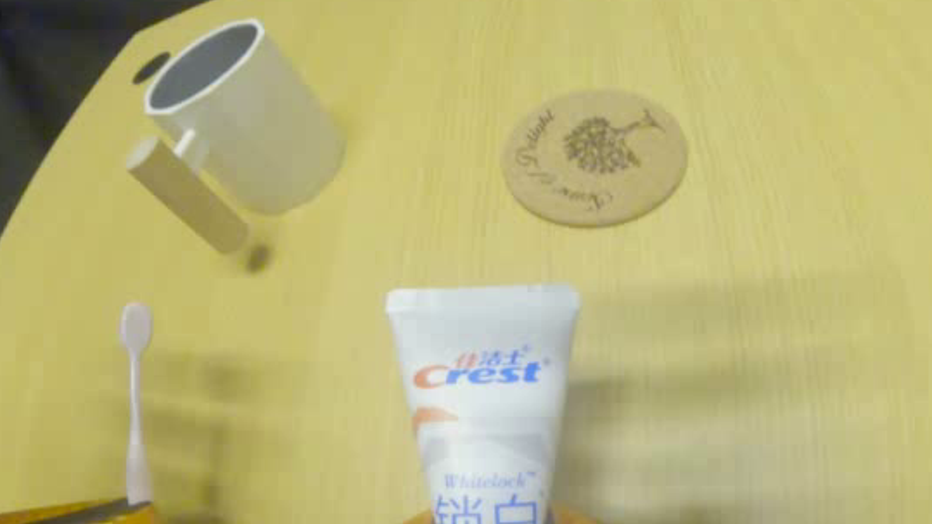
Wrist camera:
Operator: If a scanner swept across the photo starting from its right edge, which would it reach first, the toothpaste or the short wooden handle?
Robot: the toothpaste
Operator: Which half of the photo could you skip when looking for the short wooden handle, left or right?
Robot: right
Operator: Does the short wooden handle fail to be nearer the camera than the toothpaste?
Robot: yes
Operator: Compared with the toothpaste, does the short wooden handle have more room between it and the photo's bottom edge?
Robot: yes
